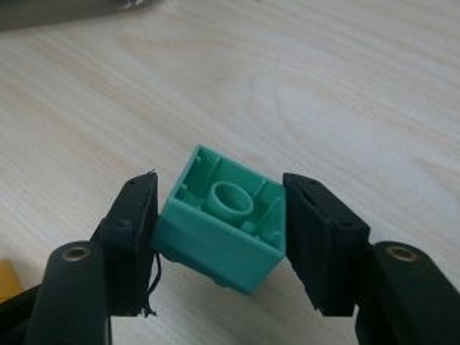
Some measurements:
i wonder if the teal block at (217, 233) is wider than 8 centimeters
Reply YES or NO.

NO

